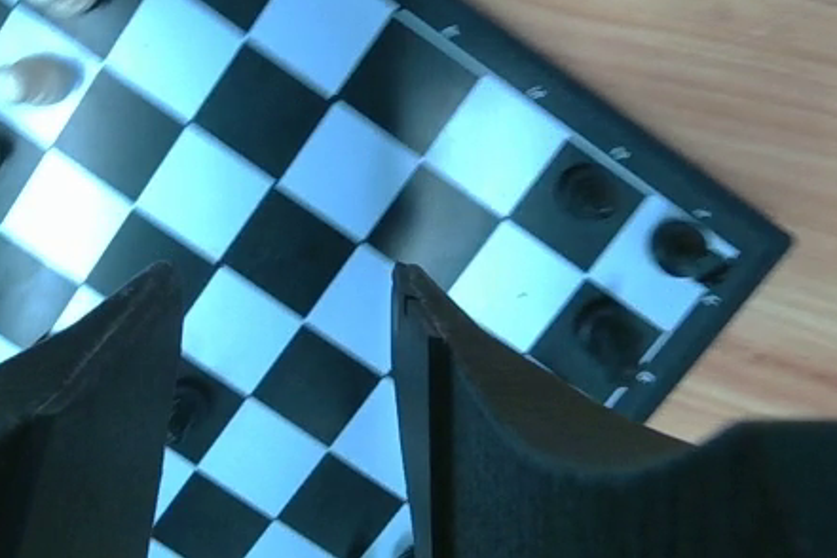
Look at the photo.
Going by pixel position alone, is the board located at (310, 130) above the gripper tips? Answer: Yes.
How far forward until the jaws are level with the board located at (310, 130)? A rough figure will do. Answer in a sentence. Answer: Measured along the approach axis, the fingertips are short of the board located at (310, 130) by 9 cm.
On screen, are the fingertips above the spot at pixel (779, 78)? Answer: No.
